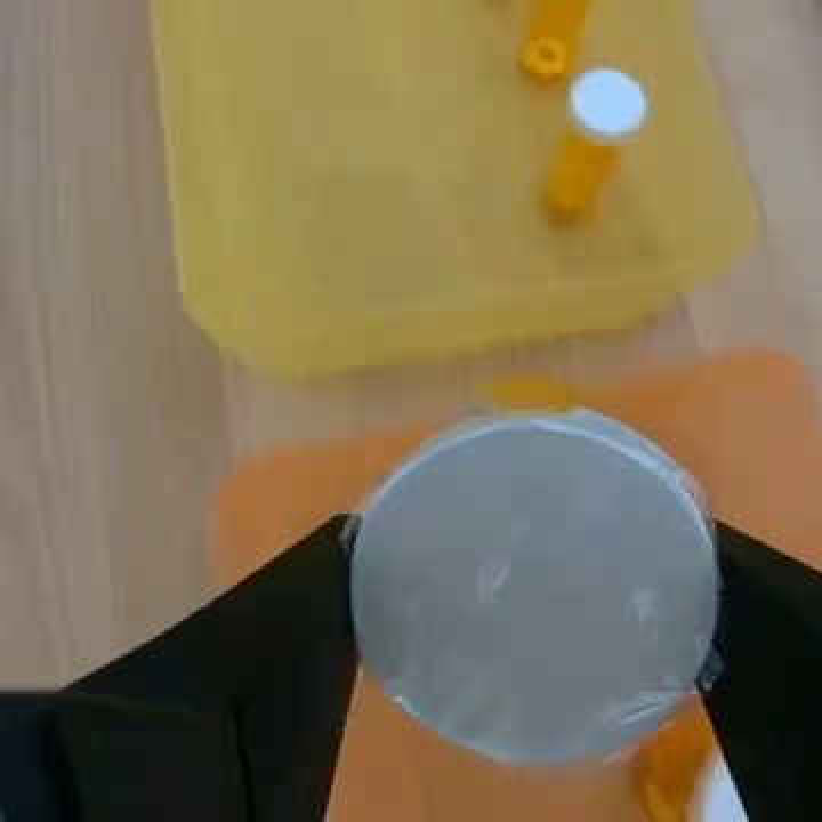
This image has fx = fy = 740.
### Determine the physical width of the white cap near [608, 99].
~2.7 cm.

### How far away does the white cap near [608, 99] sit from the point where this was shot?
~25.2 cm.

